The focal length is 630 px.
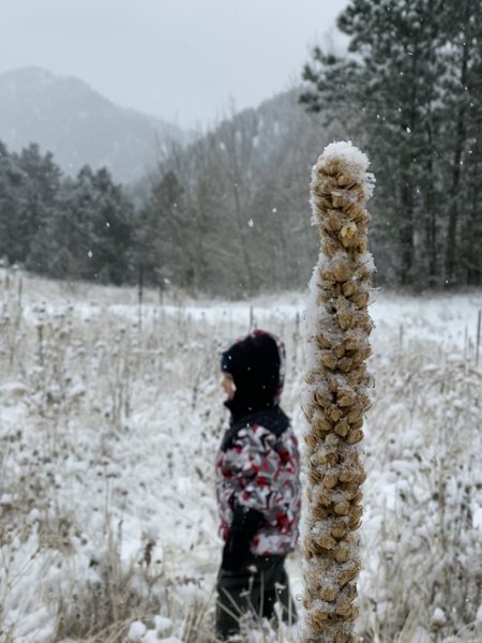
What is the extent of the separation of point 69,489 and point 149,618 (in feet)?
6.11

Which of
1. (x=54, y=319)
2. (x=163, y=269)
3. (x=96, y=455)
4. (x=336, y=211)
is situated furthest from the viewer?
(x=163, y=269)

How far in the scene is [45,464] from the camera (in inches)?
161

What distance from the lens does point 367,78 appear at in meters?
22.1

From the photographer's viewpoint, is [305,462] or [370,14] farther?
[370,14]

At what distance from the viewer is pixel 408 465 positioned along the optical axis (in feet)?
10.9

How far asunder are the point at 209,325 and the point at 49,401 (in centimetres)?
649

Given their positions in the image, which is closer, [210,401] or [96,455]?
[96,455]

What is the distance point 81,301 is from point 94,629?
683 inches

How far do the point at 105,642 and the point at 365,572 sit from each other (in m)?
1.52

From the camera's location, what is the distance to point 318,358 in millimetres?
555

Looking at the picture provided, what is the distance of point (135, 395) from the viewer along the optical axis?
6730 millimetres

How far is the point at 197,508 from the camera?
185 inches

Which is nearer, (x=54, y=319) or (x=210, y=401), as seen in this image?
(x=210, y=401)

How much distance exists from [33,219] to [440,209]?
2759cm

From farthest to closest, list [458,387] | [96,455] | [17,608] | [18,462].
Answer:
[458,387] → [96,455] → [18,462] → [17,608]

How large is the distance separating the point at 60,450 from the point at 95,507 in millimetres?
774

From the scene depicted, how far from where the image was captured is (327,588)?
575 millimetres

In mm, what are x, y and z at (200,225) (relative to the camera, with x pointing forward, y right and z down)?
(33094, -2102, -5017)

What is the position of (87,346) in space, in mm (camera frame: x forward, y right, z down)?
(7891, -1918, 314)

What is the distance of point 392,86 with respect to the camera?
70.4ft

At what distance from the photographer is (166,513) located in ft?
15.1

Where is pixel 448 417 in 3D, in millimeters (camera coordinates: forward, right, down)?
(4793, 1571, 727)
